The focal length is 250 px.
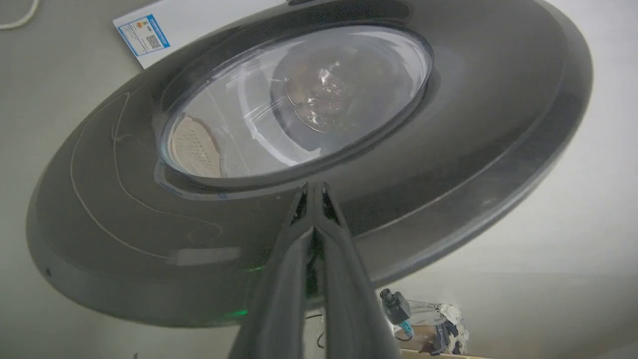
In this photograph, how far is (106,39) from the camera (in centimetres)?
53.6

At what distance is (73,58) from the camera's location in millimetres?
473

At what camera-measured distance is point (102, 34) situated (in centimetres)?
52.5
